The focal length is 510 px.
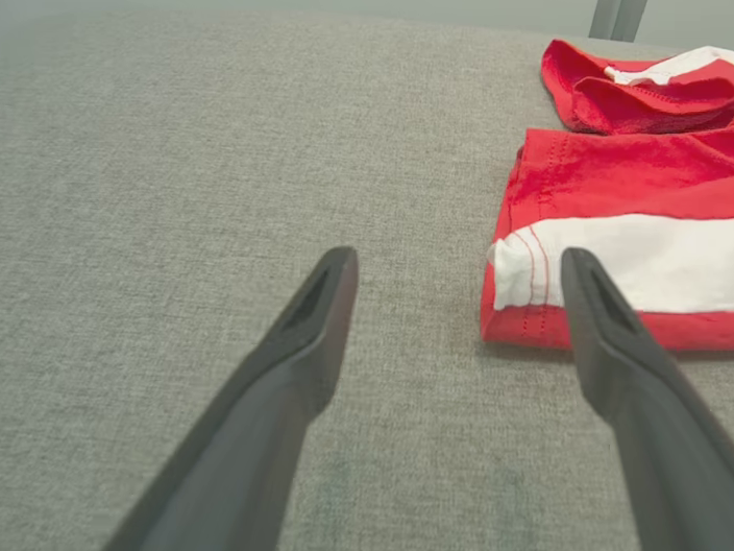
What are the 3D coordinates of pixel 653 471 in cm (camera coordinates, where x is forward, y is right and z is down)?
(6.7, 3.9, 2.7)

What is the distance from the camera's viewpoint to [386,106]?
0.839ft

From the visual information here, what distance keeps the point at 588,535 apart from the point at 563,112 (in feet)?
0.63

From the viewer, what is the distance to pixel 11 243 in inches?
7.85

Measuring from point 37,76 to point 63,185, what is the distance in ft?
0.36

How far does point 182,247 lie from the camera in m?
0.20

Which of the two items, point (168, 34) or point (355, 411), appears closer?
point (355, 411)

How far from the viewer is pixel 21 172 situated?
227mm

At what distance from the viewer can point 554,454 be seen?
14.1cm

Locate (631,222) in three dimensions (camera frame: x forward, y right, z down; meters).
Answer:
(0.159, 0.087, -0.017)

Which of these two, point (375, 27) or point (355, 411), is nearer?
point (355, 411)

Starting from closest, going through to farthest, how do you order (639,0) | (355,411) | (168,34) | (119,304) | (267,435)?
(267,435)
(355,411)
(119,304)
(168,34)
(639,0)

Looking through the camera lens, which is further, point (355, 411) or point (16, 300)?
point (16, 300)

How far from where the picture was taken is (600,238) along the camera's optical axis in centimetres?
15.4

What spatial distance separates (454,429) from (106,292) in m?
0.12

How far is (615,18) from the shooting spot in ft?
2.02

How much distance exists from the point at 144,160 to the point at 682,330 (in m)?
0.22

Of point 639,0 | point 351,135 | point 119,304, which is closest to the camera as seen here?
point 119,304

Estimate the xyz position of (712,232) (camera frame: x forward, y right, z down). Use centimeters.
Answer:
(15.9, 11.7, -1.4)

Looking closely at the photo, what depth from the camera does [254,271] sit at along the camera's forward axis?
0.19 metres

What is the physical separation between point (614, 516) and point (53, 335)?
17.3 cm

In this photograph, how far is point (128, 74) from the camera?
0.28 metres

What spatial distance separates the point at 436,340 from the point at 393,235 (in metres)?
0.05
